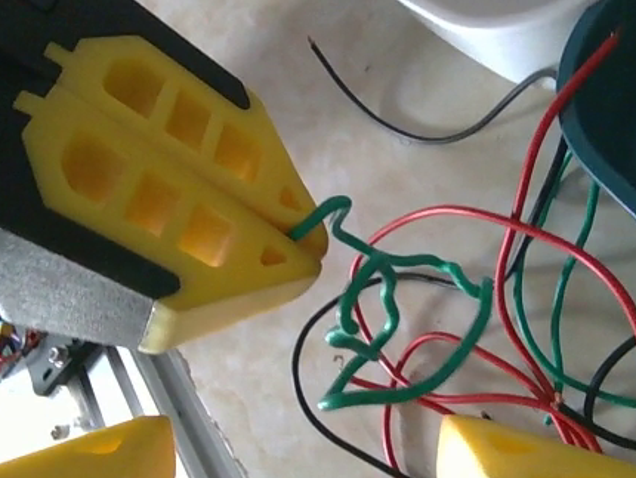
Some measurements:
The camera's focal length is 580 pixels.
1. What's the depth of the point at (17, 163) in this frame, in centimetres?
About 8.8 centimetres from the camera.
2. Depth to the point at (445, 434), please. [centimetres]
The depth is 9.0 centimetres.
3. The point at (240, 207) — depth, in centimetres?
The camera is 11.2 centimetres from the point at (240, 207).
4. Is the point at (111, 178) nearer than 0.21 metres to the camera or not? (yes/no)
yes
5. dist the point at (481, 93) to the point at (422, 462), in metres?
Roughly 0.167 metres.
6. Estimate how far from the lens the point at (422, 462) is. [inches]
Estimated at 9.3 inches.
